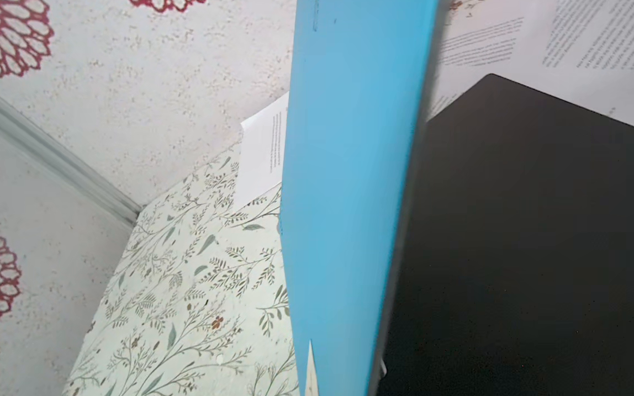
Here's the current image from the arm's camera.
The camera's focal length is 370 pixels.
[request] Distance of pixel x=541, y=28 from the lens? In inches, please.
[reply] 13.4 inches
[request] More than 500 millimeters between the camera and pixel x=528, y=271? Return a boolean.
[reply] false
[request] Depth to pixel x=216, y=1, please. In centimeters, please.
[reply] 55.7 centimeters
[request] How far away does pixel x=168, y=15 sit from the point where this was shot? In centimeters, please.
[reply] 56.8 centimeters
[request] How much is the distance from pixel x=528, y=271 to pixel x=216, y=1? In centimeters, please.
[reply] 53.0 centimeters
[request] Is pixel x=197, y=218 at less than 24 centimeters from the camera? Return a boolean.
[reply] false
